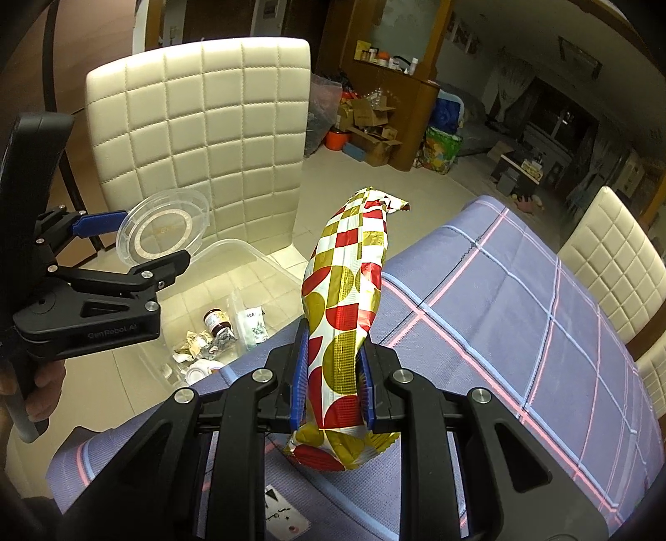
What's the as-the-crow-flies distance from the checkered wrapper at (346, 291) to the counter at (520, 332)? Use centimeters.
25.7 cm.
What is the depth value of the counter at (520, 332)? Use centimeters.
23.5 cm.
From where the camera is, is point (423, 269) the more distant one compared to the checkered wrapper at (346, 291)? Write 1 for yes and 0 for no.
1
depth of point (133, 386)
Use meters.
0.616 m.
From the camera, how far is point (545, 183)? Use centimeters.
358.0 cm.
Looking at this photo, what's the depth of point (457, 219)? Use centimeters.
36.8 cm.
